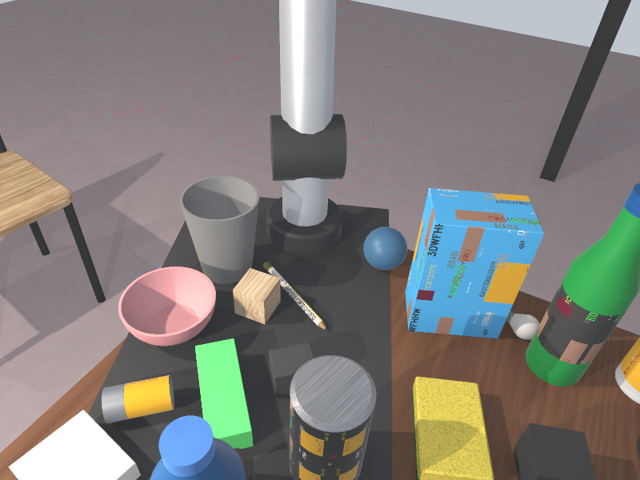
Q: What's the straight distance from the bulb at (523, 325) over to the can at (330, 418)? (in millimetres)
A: 304 mm
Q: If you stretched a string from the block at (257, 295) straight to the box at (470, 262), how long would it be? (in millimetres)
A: 232 mm
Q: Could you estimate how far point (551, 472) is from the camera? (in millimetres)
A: 405 mm
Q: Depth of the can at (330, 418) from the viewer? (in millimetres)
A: 351 mm
